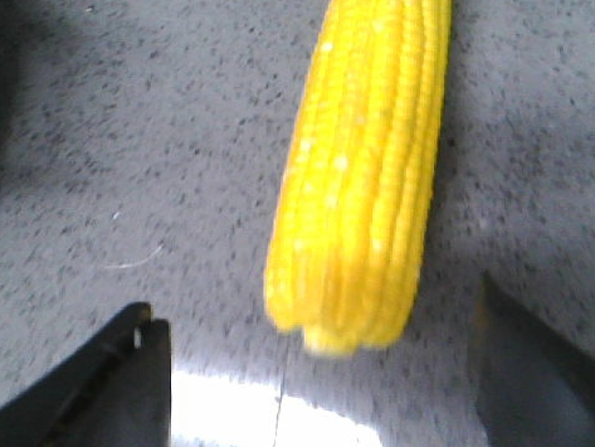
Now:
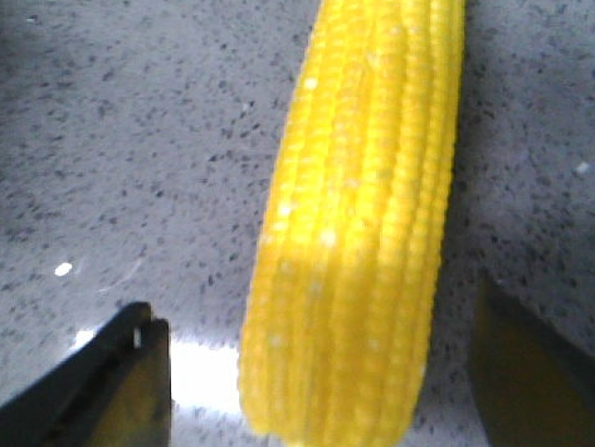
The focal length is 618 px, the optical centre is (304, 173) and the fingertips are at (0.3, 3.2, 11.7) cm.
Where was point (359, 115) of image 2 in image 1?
[365, 68]
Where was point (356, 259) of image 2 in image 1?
[363, 180]
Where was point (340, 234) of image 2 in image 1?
[350, 160]
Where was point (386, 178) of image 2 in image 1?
[387, 117]
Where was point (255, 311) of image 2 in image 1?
[282, 226]
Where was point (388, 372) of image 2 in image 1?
[388, 269]
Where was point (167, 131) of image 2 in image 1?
[204, 100]
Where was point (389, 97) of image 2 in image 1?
[389, 54]
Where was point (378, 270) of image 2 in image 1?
[380, 188]
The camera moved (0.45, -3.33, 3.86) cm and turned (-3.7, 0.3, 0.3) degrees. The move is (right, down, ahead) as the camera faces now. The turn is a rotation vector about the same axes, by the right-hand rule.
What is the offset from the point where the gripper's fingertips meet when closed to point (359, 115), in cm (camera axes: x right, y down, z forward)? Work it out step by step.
Match in image 1: (365, 68)
Lens distortion: small
Corrected for the turn = (365, 68) rotated by (3.7, -0.3, -0.3) degrees = (362, 26)
Disparity in y = 26 - 115 = -89 px
Pixels from centre = 26 - 173 = -147 px
Depth = (focal length · move down - pixels from centre · move ahead) / disparity = (618 · (-3.33) - (-147) · 3.86) / (-89) = (-2057.94 - (-567.42)) / (-89) = -1490.52 / (-89) = 16.7 cm
Right of the camera = (x - centre x) · depth / focal length = (359 - 304) · 16.7 / 618 = 1.5 cm
Down from the camera = (y - centre y) · depth / focal length = (115 - 173) · 16.7 / 618 = -1.6 cm
Offset = (right, down, depth) - fingertips = (1.5, -1.6, 16.7) - (0.3, 3.2, 11.7) = (1.2, -4.8, 5.0) cm
If I closed now, would that point be between the fingertips? no
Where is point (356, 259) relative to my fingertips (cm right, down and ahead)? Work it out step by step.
Match in image 1: (363, 180)
Lens distortion: small
Corrected for the turn = (363, 180) rotated by (3.7, -0.3, -0.3) degrees = (360, 140)
Disparity in y = 140 - 259 = -119 px
Pixels from centre = 140 - 173 = -33 px
Depth = (focal length · move down - pixels from centre · move ahead) / disparity = (618 · (-3.33) - (-33) · 3.86) / (-119) = (-2057.94 - (-127.38)) / (-119) = -1930.56 / (-119) = 16.2 cm
Right of the camera = (x - centre x) · depth / focal length = (356 - 304) · 16.2 / 618 = 1.4 cm
Down from the camera = (y - centre y) · depth / focal length = (259 - 173) · 16.2 / 618 = 2.3 cm
Offset = (right, down, depth) - fingertips = (1.4, 2.3, 16.2) - (0.3, 3.2, 11.7) = (1.1, -0.9, 4.5) cm
If I closed now, would that point be between the fingertips? no
